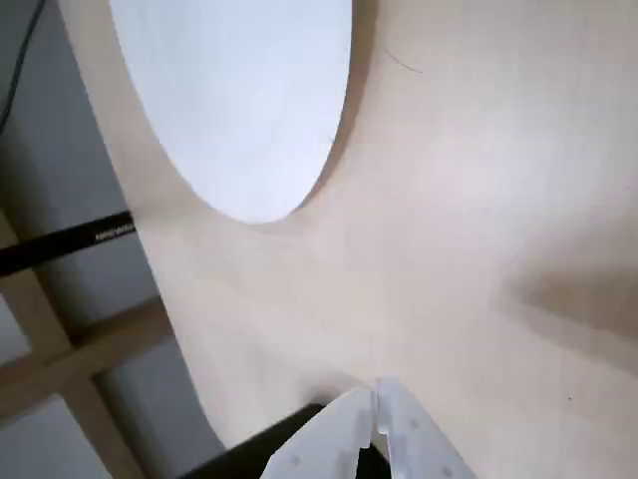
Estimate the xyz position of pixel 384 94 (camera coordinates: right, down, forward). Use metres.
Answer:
(0.030, -0.053, 0.110)

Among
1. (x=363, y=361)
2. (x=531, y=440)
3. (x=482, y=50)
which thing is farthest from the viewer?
(x=363, y=361)

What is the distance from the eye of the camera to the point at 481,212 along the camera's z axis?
0.103m

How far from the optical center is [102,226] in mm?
423

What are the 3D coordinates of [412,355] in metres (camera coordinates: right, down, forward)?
(0.051, 0.040, 0.147)

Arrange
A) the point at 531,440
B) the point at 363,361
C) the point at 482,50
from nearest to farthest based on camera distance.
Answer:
the point at 482,50
the point at 531,440
the point at 363,361

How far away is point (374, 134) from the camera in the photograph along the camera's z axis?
0.388 feet

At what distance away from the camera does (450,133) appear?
101 millimetres

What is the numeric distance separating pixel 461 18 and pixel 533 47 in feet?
0.064

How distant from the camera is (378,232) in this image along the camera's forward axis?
13.3 centimetres

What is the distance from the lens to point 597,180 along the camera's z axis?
8.0cm

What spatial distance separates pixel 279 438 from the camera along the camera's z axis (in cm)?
20.1

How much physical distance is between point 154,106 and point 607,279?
0.743 ft

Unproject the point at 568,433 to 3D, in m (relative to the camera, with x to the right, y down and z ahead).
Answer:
(0.089, 0.055, 0.110)

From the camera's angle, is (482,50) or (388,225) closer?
(482,50)

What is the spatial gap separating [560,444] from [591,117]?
0.103 meters

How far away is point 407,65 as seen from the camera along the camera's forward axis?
0.334 ft

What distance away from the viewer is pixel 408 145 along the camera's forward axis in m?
0.111

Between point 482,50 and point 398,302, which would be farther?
point 398,302

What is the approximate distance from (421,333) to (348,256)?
0.139 ft

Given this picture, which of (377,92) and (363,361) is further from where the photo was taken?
(363,361)

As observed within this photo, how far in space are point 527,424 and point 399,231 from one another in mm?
81

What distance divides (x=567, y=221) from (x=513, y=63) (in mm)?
41
